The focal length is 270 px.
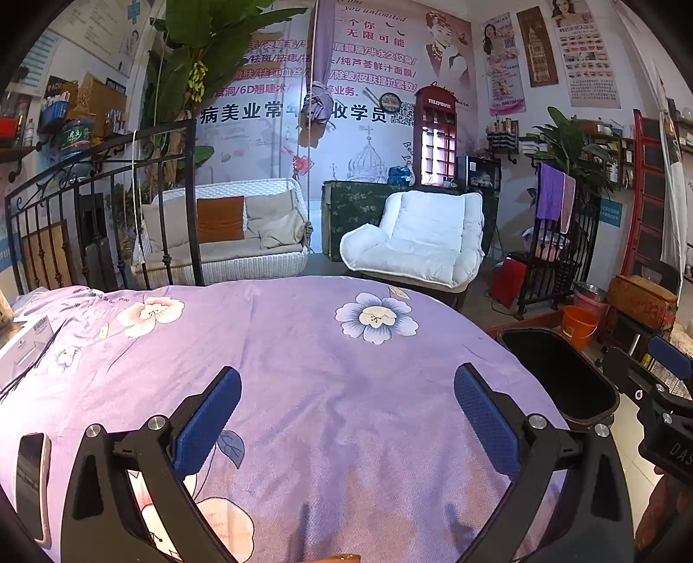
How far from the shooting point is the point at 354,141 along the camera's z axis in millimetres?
2444

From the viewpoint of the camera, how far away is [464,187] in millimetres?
2592

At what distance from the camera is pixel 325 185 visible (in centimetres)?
244.0

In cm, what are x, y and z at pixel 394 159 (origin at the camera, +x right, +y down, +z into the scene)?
(50.3, -143.5, 261.5)

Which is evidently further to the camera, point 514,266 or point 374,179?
point 374,179

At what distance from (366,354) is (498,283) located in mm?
1734

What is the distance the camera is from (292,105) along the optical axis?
213.4cm

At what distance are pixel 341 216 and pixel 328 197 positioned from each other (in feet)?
0.775

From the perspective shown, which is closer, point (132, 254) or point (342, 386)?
point (342, 386)

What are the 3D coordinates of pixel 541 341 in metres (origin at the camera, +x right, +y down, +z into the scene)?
(0.454, 0.118, 0.496)

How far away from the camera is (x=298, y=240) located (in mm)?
1479

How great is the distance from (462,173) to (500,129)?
2.468ft

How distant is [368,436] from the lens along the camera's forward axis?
9.25 inches

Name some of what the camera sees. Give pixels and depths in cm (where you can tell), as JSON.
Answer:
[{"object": "white armchair", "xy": [425, 243]}, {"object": "black iron railing", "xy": [104, 208]}, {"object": "white box", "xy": [26, 346]}, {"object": "phone", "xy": [30, 480]}, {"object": "purple flowered cloth", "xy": [329, 372], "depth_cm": 34.1}, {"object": "wicker sofa", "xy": [225, 243], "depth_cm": 159.4}]

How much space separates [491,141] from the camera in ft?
7.765

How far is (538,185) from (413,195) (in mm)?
1032

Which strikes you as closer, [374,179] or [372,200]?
[372,200]

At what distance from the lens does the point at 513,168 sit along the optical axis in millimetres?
2316
